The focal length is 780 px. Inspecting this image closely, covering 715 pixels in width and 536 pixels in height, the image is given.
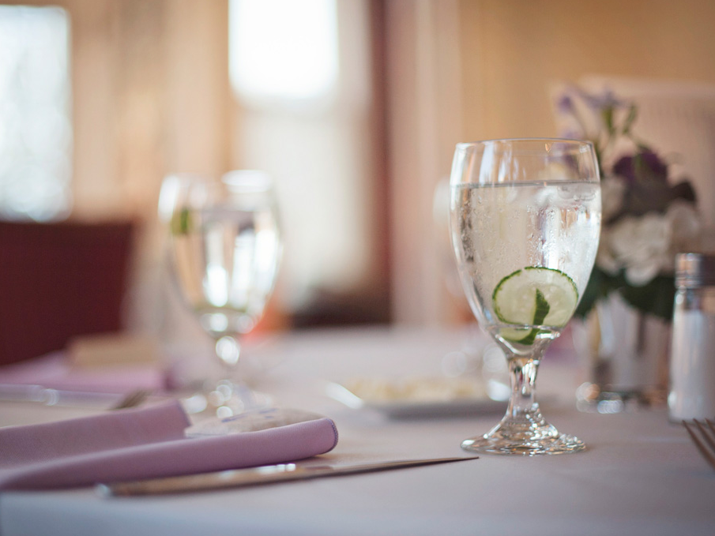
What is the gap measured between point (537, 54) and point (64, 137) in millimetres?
2994

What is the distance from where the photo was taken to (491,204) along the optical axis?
539 millimetres

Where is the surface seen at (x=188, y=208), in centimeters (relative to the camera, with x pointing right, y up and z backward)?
(-17, 6, -78)

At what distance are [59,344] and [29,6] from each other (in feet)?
9.87

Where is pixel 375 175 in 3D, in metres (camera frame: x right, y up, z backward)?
(0.14, 0.70, -5.96)

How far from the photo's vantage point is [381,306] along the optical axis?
6111mm

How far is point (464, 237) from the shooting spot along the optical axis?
21.8 inches

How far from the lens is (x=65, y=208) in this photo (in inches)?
170

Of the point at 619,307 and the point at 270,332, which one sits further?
the point at 270,332

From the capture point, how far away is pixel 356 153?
19.3 ft

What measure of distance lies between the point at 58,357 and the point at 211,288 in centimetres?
61

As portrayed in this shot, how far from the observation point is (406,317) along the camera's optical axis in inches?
219

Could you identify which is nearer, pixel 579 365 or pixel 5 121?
pixel 579 365

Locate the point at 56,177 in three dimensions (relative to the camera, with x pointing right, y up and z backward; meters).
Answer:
(-1.67, 0.50, -4.30)

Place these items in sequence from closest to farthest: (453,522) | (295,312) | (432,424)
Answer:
(453,522), (432,424), (295,312)

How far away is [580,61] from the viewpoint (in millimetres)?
5029

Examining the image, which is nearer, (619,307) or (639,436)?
(639,436)

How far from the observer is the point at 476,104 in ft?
17.1

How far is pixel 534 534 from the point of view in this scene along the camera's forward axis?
14.2 inches

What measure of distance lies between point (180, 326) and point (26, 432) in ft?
12.9

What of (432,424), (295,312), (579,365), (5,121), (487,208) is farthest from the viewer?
(295,312)

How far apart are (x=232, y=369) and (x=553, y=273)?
41cm

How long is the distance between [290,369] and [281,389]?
0.21m
